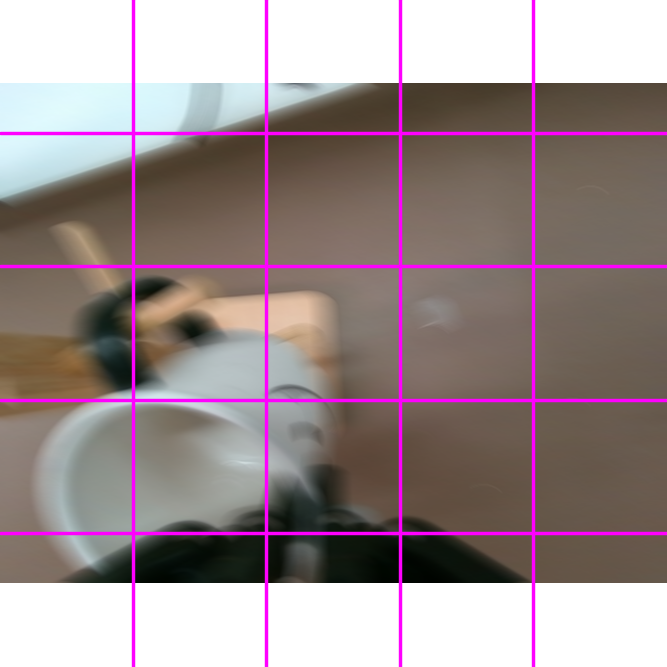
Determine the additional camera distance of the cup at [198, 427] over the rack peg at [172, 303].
approx. 75 millimetres
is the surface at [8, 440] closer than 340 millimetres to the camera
no
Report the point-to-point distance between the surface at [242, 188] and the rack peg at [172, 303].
approx. 400 millimetres
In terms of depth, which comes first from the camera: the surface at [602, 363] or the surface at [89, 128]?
the surface at [602, 363]
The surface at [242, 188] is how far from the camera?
approx. 483 millimetres
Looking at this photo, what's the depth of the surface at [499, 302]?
approx. 442 millimetres
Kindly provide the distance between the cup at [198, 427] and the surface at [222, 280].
approx. 307 millimetres
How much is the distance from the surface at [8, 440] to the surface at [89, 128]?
approx. 406 millimetres
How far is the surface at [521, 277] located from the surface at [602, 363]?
approx. 125 millimetres
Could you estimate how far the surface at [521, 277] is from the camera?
approx. 441 millimetres
